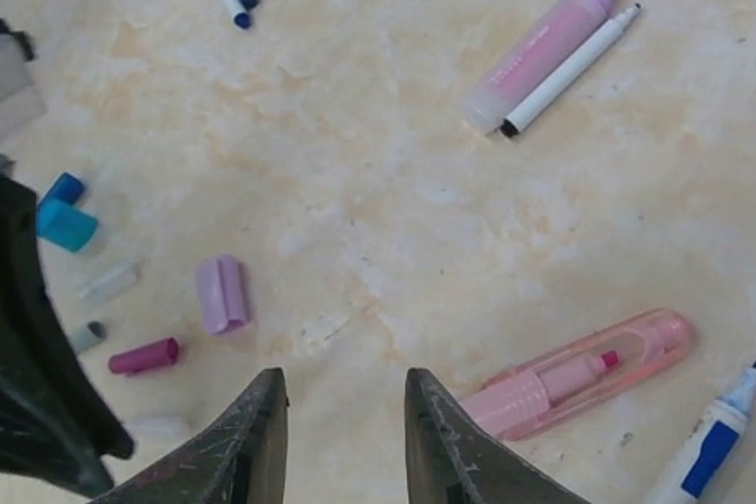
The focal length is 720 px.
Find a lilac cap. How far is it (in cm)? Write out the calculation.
Pixel: (218, 274)
Endpoints: (215, 258), (227, 331)
Size in pixels = √((227 − 215)² + (331 − 258)²) = 74 px
Real size ≈ 4.0 cm
Distance = focal length × real size / size in pixels = 720 × 4.0 / 74 = 38.9 cm
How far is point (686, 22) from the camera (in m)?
0.32
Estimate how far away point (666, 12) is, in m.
0.33
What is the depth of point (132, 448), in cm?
29.9
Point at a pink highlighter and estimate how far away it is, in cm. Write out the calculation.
Pixel: (542, 391)
Endpoints: (567, 346), (592, 405)
Size in pixels = √((592 − 567)² + (405 − 346)²) = 64 px
Real size ≈ 2.5 cm
Distance = focal length × real size / size in pixels = 720 × 2.5 / 64 = 28.1 cm
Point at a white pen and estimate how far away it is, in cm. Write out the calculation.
Pixel: (595, 45)
Endpoints: (503, 134), (640, 3)
Size in pixels = √((640 − 503)² + (134 − 3)²) = 190 px
Real size ≈ 8.8 cm
Distance = focal length × real size / size in pixels = 720 × 8.8 / 190 = 33.3 cm
